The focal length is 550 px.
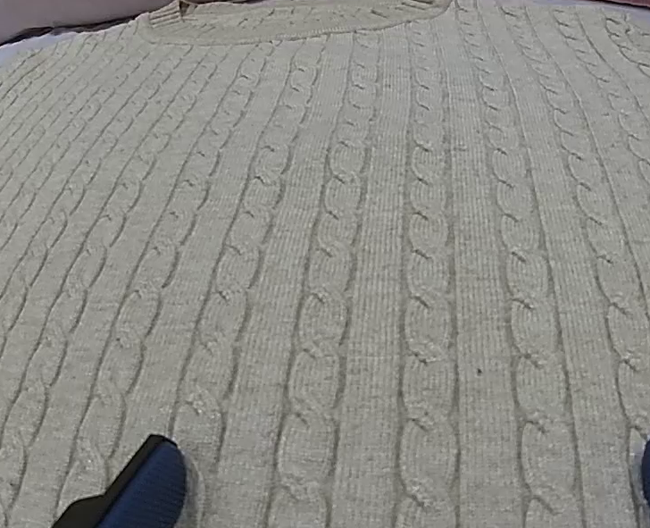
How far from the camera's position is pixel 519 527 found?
9.5 cm

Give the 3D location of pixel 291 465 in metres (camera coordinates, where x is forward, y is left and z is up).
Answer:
(0.113, 0.008, -0.043)

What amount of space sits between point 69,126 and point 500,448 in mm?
248

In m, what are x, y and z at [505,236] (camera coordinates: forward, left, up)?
(0.156, -0.053, 0.009)

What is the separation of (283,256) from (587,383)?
91mm

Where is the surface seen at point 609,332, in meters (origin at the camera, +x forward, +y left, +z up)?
(0.126, -0.072, -0.017)

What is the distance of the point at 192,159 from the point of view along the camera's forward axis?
0.682 ft

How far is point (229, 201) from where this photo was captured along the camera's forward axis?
18.6cm

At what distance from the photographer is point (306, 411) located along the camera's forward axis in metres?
0.122

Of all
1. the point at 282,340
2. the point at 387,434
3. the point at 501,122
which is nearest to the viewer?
the point at 387,434

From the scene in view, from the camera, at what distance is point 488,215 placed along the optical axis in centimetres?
16.4

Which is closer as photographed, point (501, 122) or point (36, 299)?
point (36, 299)

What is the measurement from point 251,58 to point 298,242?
15.8 cm

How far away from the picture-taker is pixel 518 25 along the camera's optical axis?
11.30 inches

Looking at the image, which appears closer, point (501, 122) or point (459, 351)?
point (459, 351)

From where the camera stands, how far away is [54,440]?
0.123m

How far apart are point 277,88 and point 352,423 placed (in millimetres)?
174

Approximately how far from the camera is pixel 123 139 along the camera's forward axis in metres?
0.231

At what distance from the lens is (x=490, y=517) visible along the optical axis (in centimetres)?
9.8

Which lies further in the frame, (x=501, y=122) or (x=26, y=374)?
(x=501, y=122)

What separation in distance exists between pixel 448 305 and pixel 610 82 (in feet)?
0.546

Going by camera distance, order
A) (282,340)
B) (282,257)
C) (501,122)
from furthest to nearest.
(501,122) → (282,257) → (282,340)

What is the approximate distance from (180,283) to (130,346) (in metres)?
0.025
